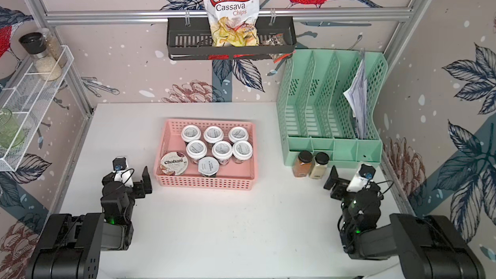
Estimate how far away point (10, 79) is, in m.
0.809
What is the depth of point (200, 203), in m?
0.959
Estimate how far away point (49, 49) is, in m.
0.853
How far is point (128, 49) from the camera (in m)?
1.078
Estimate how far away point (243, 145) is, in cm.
100.9
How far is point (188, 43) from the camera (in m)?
0.947
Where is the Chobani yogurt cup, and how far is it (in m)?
(174, 163), 0.994 m
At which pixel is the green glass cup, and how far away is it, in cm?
(0, 124), 70.3 cm
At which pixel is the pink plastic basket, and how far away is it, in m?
(195, 153), 0.997 m
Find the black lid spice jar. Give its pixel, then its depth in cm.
(35, 43), 79.6 cm
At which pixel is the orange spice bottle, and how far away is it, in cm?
(299, 170), 97.7 cm
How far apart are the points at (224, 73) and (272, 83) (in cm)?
20.8
